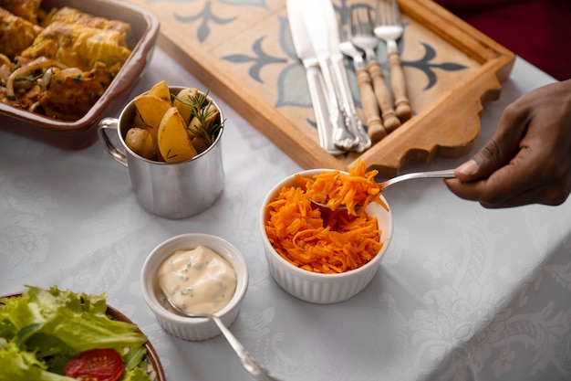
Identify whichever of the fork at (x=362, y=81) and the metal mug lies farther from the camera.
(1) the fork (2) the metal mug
1
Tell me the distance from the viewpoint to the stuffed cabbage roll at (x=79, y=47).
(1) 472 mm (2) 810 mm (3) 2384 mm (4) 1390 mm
2
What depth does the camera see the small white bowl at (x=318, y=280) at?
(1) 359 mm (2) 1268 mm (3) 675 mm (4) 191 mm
3
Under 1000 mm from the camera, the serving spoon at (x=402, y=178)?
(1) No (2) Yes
2
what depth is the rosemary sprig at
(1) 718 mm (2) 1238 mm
1
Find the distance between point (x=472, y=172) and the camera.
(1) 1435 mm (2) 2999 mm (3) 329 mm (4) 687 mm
4
